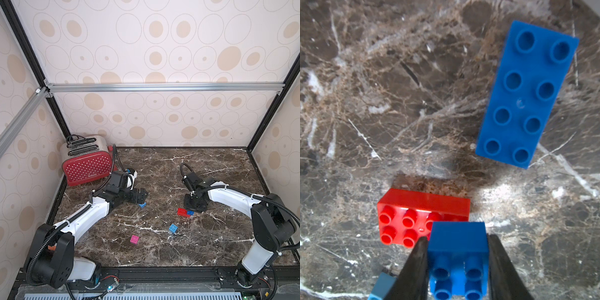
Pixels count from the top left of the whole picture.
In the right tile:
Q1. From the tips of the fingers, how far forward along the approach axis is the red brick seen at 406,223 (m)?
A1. 0.019 m

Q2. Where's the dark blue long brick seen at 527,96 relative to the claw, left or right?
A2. right

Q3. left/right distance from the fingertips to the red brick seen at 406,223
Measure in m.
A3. 0.037 m to the left

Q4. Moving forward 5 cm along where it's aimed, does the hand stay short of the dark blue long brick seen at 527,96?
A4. no

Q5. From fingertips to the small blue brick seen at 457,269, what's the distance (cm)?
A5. 1.2 cm

